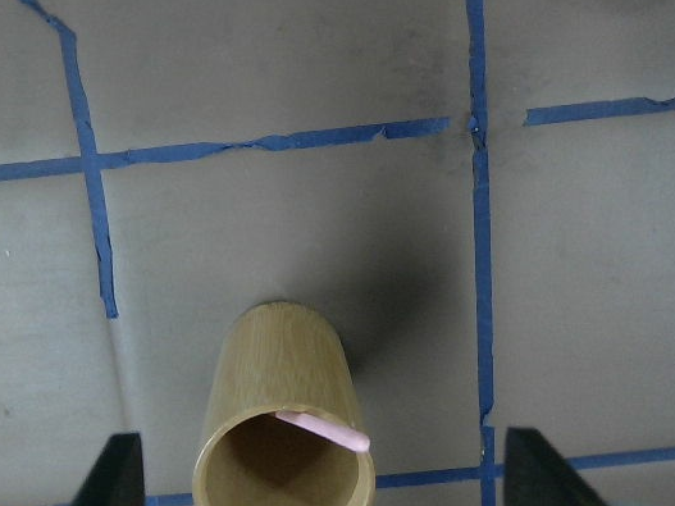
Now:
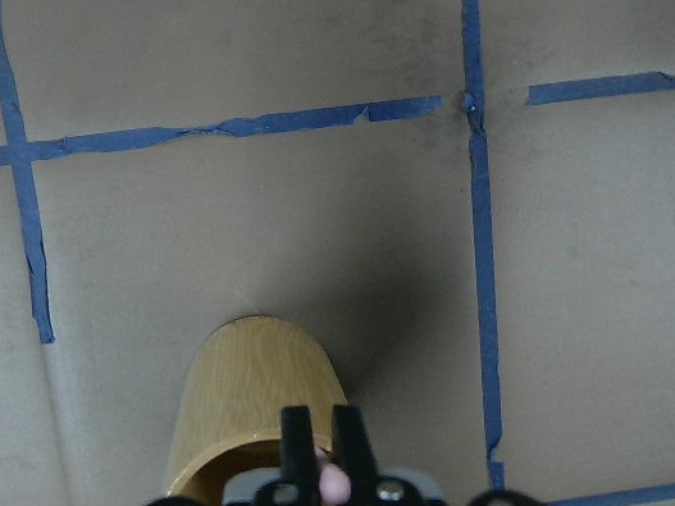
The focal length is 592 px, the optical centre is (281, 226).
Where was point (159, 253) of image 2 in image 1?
[205, 246]
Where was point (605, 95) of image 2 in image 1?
[594, 118]
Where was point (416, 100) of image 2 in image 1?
[427, 121]
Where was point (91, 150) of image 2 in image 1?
[150, 160]
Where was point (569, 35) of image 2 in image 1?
[564, 65]
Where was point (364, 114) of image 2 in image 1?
[381, 133]
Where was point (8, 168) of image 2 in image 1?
[81, 175]
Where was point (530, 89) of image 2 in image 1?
[528, 112]
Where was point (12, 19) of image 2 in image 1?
[85, 50]
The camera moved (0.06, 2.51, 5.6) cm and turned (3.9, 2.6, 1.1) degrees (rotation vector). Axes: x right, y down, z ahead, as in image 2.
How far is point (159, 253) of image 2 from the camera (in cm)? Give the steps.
Match in image 1: (205, 246)
Lens distortion: small
With the camera's turn undone = (205, 246) rotated by (-3.9, -2.6, -1.1) degrees = (178, 289)
Parallax in y = 289 − 253 = 36 px
Pixels from centre = 289 − 226 = 63 px
Depth = (focal length × move down − pixels from centre × move ahead) / parallax = (592 × 2.51 − 63 × 5.6) / 36 = (1485.92 − 352.8) / 36 = 1133.12 / 36 = 31.5 cm
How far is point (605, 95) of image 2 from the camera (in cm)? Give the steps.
Match in image 1: (594, 118)
Lens distortion: small
With the camera's turn undone = (594, 118) rotated by (-3.9, -2.6, -1.1) degrees = (556, 156)
Parallax in y = 156 − 95 = 61 px
Pixels from centre = 156 − 226 = -70 px
Depth = (focal length × move down − pixels from centre × move ahead) / parallax = (592 × 2.51 − (-70) × 5.6) / 61 = (1485.92 − (-392)) / 61 = 1877.92 / 61 = 30.8 cm
